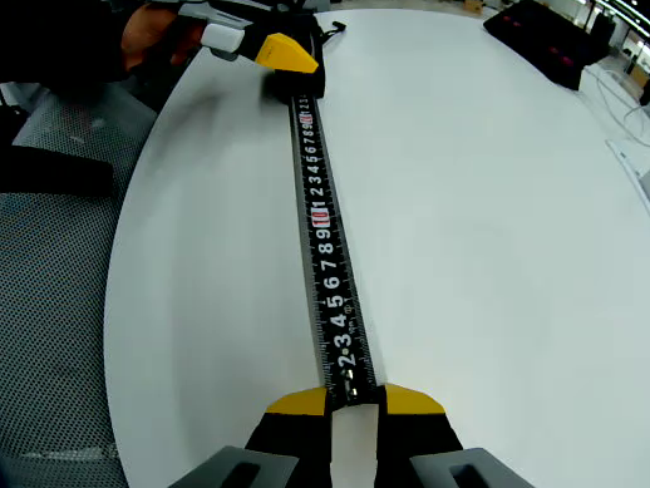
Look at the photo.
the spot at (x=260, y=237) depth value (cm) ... 16.8
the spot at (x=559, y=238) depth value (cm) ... 13.6
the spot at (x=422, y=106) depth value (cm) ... 20.6
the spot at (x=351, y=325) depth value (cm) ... 11.6
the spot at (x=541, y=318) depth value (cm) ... 11.8
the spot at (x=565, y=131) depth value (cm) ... 17.9
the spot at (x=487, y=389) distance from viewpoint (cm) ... 10.8
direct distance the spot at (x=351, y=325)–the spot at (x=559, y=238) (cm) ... 16.1
